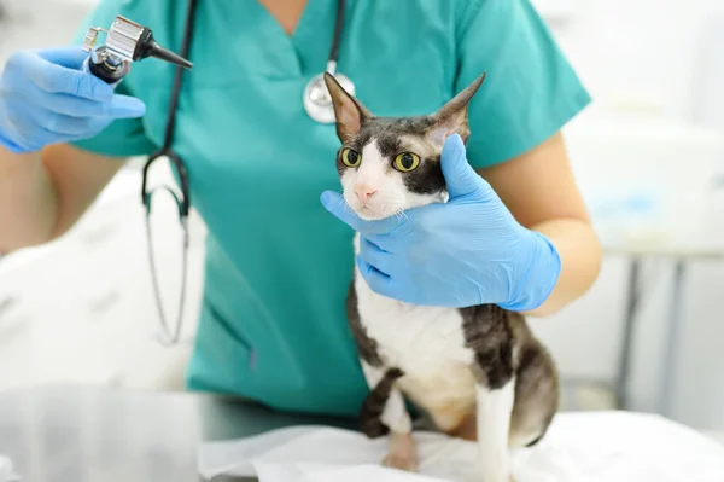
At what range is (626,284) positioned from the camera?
2.11 m

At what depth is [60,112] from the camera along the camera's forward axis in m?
0.70

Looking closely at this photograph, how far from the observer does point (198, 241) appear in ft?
4.05

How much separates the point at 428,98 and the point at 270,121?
0.18 metres

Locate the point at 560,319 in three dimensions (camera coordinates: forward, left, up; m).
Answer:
(2.13, -0.65, -0.26)

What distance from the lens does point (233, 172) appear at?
75 cm

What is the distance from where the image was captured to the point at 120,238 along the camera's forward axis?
163 centimetres

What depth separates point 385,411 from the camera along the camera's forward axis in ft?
2.26

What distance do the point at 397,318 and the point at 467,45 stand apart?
31cm

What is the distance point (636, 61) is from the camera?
78.2 inches

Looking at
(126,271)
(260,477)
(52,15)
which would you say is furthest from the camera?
(52,15)

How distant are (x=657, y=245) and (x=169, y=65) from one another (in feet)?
4.46

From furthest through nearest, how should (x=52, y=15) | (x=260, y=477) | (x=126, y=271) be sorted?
1. (x=52, y=15)
2. (x=126, y=271)
3. (x=260, y=477)

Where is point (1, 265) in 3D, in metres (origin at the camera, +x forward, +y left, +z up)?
(1.27, 0.70, -0.05)

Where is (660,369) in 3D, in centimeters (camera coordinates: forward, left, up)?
(203, -93, -40)

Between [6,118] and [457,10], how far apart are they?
0.52 meters

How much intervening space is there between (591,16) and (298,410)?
164 cm

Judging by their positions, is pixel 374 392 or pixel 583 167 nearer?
pixel 374 392

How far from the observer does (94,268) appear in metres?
1.57

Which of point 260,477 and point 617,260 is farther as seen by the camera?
point 617,260

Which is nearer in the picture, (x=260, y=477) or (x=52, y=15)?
(x=260, y=477)

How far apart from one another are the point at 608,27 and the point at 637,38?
0.30 ft

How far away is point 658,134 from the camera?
1.65m
